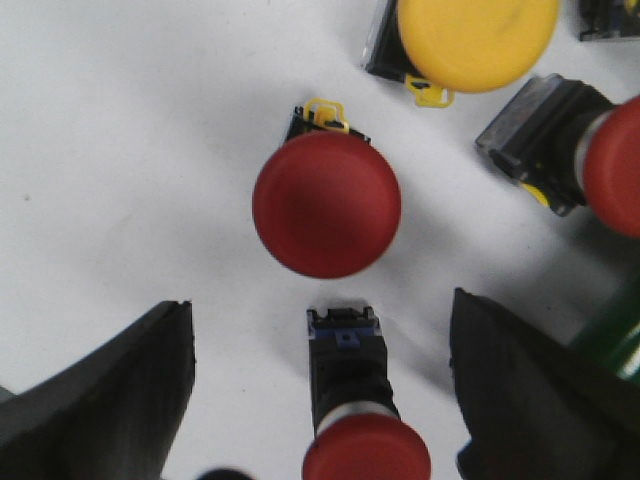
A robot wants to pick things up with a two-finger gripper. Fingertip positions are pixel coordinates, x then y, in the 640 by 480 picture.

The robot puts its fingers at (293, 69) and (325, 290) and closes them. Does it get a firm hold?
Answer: Yes

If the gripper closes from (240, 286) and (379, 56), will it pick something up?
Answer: Yes

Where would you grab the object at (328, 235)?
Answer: [[225, 213], [416, 156]]

